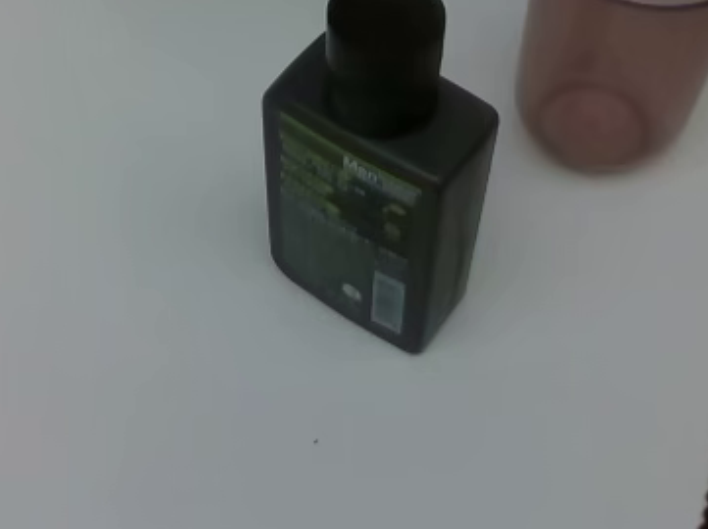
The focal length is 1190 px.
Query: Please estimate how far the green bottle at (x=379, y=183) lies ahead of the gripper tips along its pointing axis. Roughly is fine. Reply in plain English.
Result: About 0.20 m along the axis.
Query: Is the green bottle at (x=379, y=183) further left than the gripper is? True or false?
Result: false
